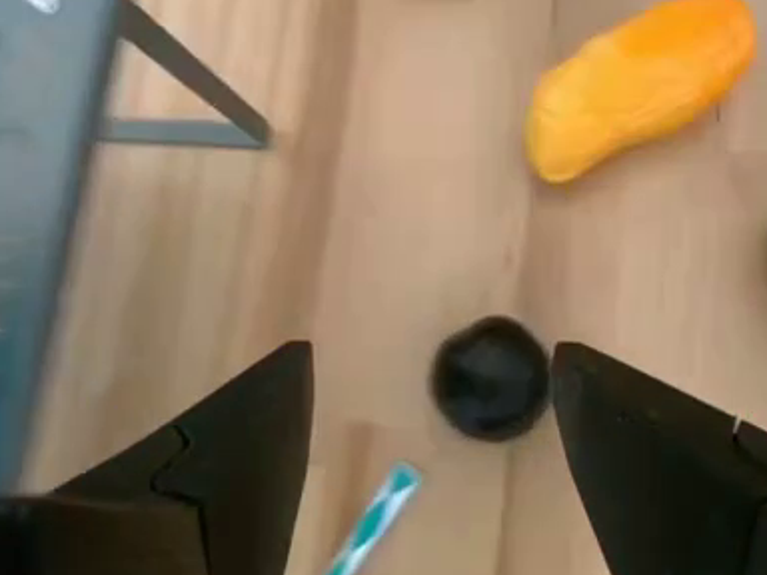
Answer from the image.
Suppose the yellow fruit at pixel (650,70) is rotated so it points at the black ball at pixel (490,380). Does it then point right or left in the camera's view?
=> left
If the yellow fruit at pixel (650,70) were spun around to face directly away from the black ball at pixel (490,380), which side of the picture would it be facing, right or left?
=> right
